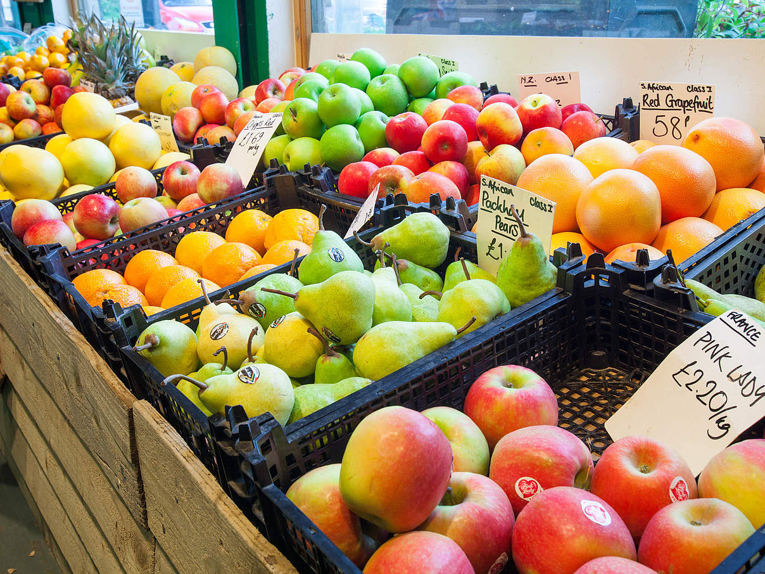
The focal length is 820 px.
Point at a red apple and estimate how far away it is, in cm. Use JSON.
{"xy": [389, 464], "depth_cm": 56.4}
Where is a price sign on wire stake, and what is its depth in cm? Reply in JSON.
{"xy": [504, 221], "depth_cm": 85.5}
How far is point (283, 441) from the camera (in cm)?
61.9
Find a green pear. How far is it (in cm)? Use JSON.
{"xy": [525, 268], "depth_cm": 78.5}
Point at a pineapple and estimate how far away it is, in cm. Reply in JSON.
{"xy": [109, 56], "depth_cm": 211.7}
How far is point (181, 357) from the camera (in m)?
0.769
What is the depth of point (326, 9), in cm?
191.9
